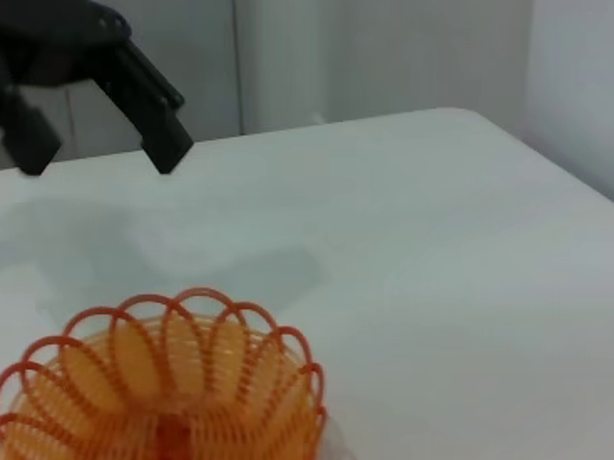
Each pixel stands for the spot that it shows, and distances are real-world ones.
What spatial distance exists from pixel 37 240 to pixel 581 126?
0.42 meters

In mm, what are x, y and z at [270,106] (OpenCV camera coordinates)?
(-76, -257, 2104)

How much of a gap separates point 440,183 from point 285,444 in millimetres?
367

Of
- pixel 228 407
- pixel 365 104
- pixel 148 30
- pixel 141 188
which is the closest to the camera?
pixel 228 407

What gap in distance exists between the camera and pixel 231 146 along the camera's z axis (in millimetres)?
840

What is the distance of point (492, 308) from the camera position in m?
0.61

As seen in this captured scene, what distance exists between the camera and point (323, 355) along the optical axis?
55.9 cm

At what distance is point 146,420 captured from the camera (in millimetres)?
489

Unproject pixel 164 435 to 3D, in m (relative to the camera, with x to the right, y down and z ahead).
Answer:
(-0.068, 0.099, 0.480)

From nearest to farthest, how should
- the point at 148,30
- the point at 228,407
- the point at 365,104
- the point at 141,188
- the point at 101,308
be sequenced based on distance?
the point at 228,407
the point at 101,308
the point at 141,188
the point at 365,104
the point at 148,30

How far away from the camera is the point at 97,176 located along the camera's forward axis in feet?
2.57

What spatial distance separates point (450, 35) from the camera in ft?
4.38

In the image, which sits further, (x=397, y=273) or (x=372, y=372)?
(x=397, y=273)

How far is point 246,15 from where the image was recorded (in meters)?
2.14

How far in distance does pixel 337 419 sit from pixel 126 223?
10.48 inches

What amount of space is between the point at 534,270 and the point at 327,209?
157mm

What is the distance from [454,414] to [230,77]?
1.81 m

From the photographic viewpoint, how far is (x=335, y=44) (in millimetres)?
1707

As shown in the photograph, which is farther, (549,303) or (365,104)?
(365,104)

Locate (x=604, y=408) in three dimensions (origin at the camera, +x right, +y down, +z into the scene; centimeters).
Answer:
(15.0, 9.0, 51.9)

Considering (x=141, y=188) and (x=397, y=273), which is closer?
(x=397, y=273)

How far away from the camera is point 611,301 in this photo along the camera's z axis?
2.014 feet

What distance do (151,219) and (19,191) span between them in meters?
0.12
